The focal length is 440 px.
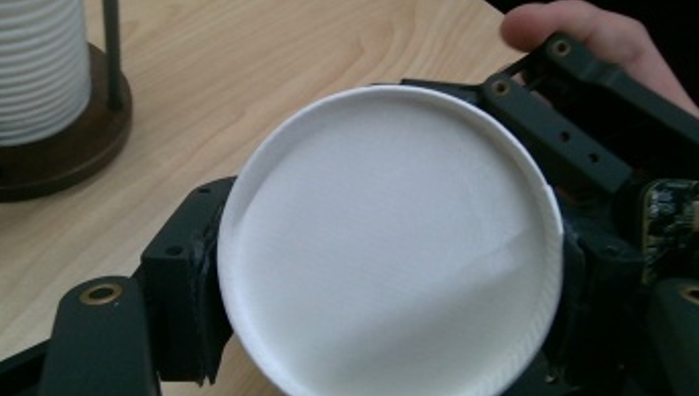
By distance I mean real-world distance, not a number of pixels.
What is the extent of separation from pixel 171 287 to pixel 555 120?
11.5 cm

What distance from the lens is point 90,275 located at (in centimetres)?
18.1

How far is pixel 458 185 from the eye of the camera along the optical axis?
8.4cm

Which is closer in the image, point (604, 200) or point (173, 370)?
point (173, 370)

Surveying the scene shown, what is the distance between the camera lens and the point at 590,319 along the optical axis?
7.7 cm

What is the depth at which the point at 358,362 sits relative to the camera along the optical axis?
80 mm

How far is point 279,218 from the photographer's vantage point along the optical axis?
8.4cm

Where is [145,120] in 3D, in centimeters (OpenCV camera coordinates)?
(-11.2, -4.2, 23.4)

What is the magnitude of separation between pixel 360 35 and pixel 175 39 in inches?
5.75

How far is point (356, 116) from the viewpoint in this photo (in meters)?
0.084

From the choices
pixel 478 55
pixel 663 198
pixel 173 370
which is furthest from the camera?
pixel 478 55

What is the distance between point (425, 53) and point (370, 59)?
6.0 centimetres

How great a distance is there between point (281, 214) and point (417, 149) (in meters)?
0.029

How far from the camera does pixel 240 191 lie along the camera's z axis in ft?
0.268

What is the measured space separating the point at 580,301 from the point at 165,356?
0.072 meters

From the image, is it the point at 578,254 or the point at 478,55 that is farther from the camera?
the point at 478,55

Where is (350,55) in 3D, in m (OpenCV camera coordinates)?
(0.000, -0.107, 0.335)

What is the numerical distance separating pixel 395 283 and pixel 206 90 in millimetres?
220

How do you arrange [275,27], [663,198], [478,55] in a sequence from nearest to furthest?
[663,198] → [275,27] → [478,55]

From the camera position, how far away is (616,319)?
0.077 meters

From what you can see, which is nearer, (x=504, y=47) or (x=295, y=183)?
(x=295, y=183)

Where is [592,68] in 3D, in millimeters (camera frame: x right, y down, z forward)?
(70, -38, 133)

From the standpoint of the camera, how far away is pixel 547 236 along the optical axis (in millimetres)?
83
